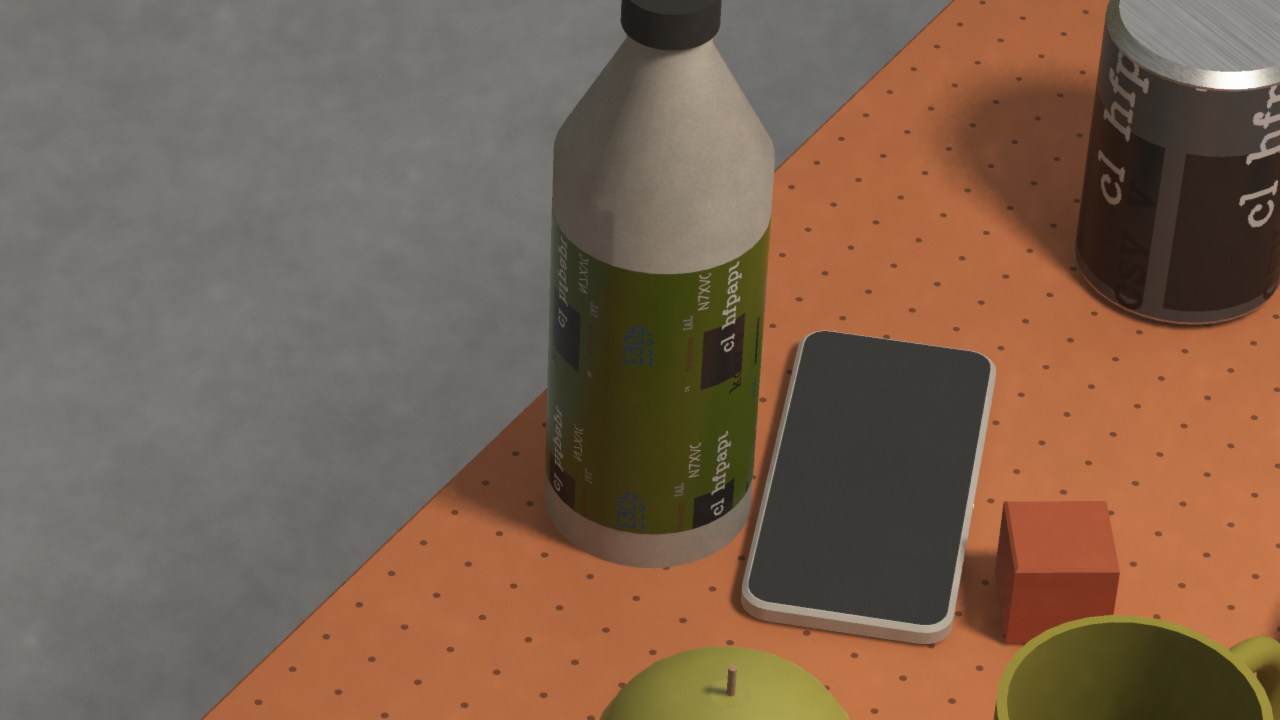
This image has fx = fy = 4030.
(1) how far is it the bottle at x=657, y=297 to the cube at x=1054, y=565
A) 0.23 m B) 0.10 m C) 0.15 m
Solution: C
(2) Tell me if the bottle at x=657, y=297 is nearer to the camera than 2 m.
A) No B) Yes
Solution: B
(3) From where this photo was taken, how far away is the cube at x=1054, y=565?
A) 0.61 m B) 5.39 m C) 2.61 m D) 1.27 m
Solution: D
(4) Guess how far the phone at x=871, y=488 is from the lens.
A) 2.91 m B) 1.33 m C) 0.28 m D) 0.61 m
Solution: B
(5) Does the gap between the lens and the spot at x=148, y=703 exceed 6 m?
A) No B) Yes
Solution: A
